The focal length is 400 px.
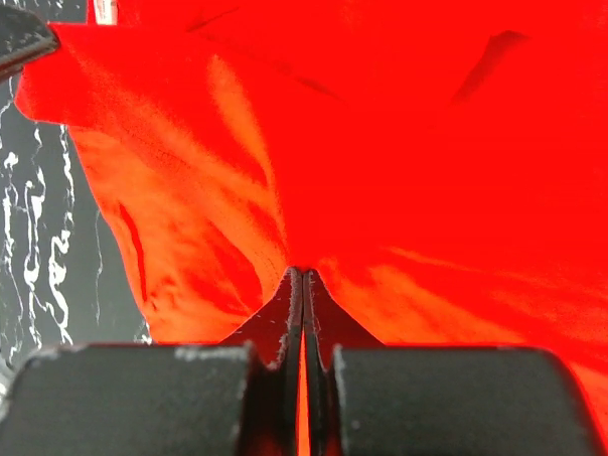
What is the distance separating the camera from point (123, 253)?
29.6 cm

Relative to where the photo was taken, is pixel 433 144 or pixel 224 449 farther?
pixel 433 144

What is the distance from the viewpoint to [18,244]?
0.371 meters

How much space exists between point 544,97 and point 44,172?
1.185 ft

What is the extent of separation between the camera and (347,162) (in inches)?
6.92

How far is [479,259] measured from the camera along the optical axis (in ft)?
0.606

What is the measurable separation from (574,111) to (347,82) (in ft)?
0.307

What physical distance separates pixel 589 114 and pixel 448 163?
0.057 meters

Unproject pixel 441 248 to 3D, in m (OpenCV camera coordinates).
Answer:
(0.067, 0.010, 0.191)

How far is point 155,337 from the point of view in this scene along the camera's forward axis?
299 mm

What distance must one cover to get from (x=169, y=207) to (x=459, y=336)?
197mm

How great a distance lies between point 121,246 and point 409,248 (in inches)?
8.40

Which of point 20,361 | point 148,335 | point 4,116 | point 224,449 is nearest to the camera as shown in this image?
point 224,449

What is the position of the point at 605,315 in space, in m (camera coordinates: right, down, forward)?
(0.130, 0.038, 0.167)

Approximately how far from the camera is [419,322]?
20.5cm

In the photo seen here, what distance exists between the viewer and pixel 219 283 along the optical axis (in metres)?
0.260

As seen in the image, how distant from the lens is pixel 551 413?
0.100 ft

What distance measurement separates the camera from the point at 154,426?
1.19 inches

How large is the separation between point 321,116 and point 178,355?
0.155 metres

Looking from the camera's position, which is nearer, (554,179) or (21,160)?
(554,179)

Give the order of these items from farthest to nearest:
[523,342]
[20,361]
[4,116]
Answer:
[20,361] > [4,116] > [523,342]

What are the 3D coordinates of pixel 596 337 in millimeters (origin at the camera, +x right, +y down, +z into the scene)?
(128, 48, 170)

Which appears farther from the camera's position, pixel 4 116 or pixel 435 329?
pixel 4 116
